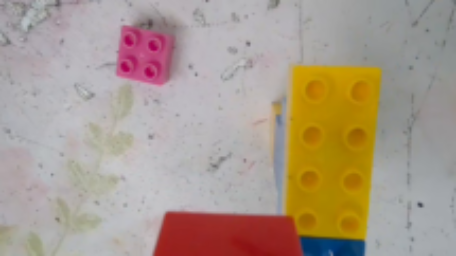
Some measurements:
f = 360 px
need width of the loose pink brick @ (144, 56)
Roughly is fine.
4 cm

